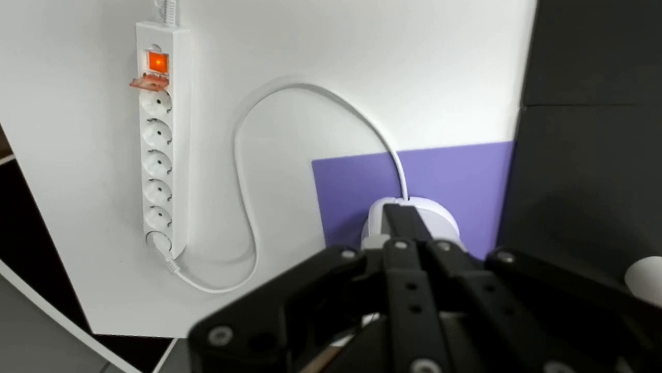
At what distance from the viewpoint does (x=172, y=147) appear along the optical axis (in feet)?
1.58

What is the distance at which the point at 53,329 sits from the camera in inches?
39.61

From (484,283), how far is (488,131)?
1.331 feet

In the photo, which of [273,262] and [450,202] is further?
[273,262]

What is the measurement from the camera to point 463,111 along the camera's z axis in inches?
18.02

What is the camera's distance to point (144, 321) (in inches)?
26.67

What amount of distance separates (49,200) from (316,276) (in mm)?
645

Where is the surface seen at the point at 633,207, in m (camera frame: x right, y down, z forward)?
(0.379, 0.024, 0.479)

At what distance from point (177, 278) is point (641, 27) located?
699mm

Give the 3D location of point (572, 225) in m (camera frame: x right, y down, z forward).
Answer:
(0.315, 0.048, 0.499)

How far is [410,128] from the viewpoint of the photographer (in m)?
0.47

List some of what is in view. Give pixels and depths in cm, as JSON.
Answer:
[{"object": "purple mat", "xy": [465, 173], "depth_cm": 49.1}, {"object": "switch", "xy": [159, 62], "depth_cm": 43.9}, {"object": "white tabletop", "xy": [290, 41], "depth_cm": 44.7}]

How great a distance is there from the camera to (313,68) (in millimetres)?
456

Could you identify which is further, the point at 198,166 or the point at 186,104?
the point at 198,166

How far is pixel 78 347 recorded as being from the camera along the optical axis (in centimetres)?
103.9

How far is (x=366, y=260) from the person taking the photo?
0.417 feet

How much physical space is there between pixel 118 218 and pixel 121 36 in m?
0.27
